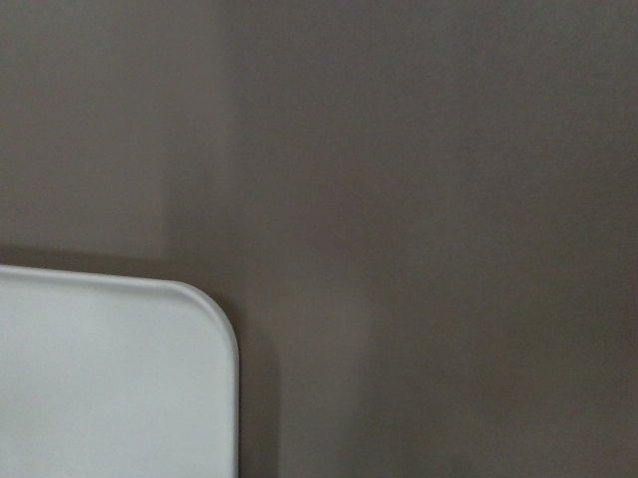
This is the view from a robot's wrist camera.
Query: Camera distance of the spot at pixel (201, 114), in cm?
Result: Roughly 21.0 centimetres
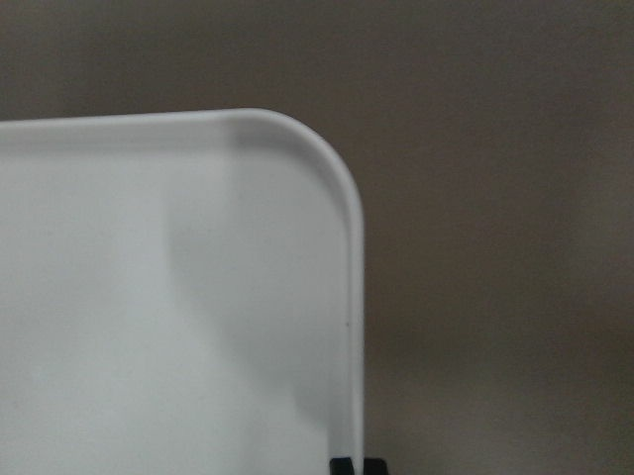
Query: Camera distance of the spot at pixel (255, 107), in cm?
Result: Roughly 26.8 centimetres
